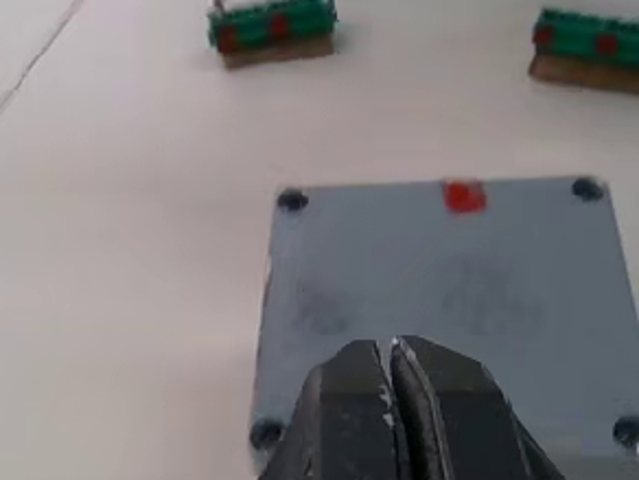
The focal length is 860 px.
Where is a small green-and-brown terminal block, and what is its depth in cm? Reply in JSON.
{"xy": [581, 49], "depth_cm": 27.8}
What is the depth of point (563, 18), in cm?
27.8
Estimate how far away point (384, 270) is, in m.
0.18
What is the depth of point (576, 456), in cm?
15.5
